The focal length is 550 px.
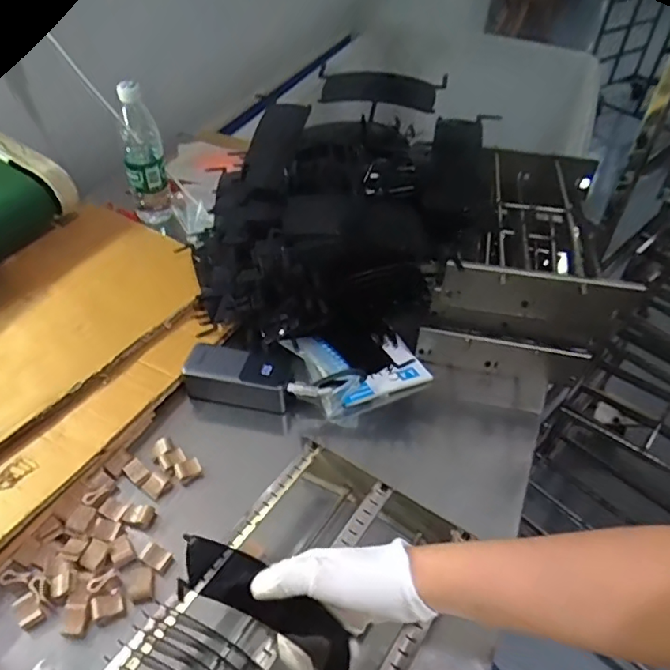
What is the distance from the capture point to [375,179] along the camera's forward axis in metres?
0.780

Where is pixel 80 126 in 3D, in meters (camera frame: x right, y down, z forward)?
(-0.520, -0.425, 1.116)

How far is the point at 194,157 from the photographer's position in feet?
3.507

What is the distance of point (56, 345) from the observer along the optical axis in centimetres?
70.6

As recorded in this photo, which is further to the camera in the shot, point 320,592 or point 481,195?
point 481,195

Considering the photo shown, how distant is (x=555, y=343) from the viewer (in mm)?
693

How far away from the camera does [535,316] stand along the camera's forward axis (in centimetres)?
63.6

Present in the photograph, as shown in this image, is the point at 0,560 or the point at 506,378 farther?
the point at 506,378

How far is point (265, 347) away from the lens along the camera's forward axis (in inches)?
27.69

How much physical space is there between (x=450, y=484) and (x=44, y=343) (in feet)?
1.992

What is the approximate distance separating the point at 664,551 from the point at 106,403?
0.572 m

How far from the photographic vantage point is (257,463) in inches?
25.04

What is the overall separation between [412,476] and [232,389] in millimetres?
336

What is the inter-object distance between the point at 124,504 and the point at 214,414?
0.160 meters

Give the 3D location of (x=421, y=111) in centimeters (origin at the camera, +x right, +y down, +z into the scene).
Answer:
(11.9, -30.8, 75.1)

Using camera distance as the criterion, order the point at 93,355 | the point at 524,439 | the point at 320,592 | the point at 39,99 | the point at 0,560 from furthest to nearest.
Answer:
1. the point at 39,99
2. the point at 524,439
3. the point at 93,355
4. the point at 0,560
5. the point at 320,592

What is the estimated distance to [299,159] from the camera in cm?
73.6

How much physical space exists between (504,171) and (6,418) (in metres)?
0.706

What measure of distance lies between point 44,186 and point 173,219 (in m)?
0.207

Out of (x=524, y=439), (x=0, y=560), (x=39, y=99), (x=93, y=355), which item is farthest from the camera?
(x=39, y=99)

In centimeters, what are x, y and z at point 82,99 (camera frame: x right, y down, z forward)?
(-50.1, -46.8, 108.4)

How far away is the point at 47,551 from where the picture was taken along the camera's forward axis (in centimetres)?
53.5

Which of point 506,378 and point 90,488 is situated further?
point 506,378
